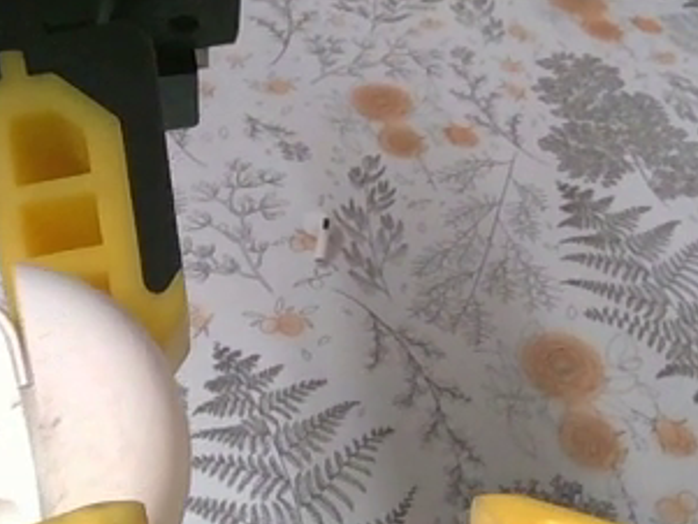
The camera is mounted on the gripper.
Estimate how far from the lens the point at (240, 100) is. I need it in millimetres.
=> Somewhere near 558 millimetres.
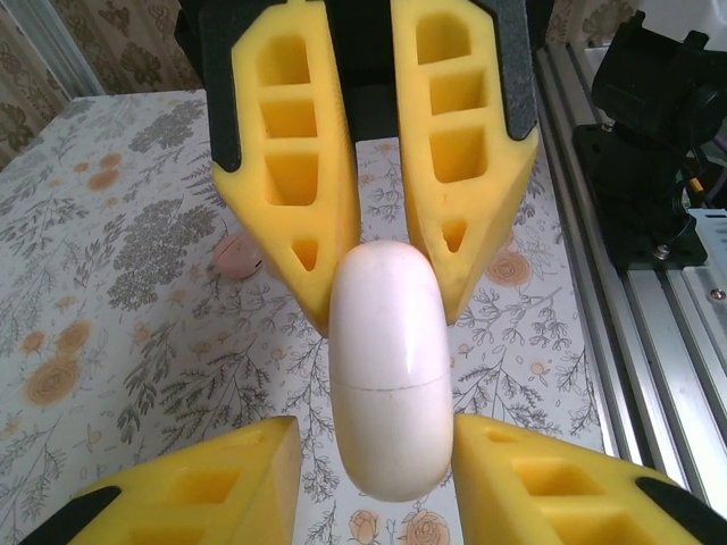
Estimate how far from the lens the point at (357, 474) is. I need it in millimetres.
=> Somewhere near 74 millimetres.
